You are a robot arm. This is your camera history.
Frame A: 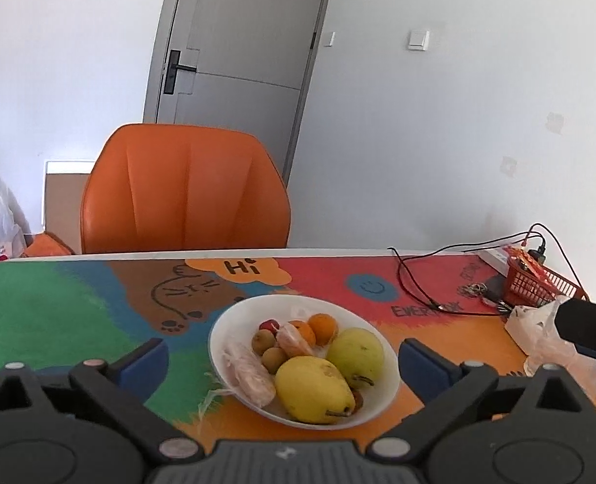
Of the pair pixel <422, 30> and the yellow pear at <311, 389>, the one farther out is pixel <422, 30>.
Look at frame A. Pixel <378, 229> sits 1.43 m from the camera.
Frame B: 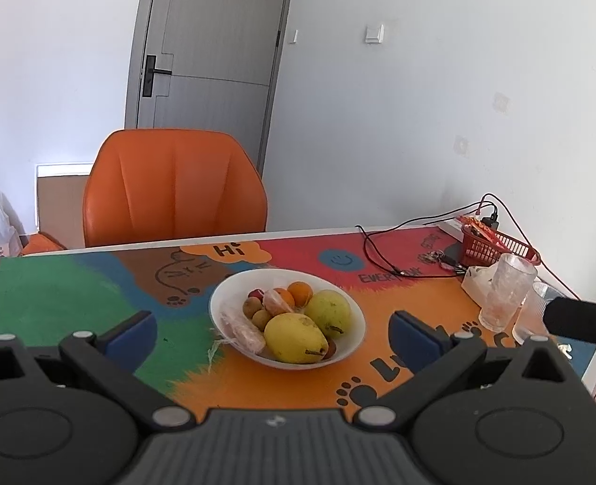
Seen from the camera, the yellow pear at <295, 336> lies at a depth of 0.37 m.
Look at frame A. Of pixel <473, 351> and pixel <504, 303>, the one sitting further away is pixel <504, 303>.
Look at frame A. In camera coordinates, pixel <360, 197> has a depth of 1.55 m.
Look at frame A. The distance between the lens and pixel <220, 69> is 1.71 m.
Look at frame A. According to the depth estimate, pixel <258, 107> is 1.90 m from the camera.
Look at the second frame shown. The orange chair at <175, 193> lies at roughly 0.86 m from the camera.
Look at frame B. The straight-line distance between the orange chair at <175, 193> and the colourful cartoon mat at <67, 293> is 0.49 m.
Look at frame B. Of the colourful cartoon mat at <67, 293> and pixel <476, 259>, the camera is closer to the colourful cartoon mat at <67, 293>.
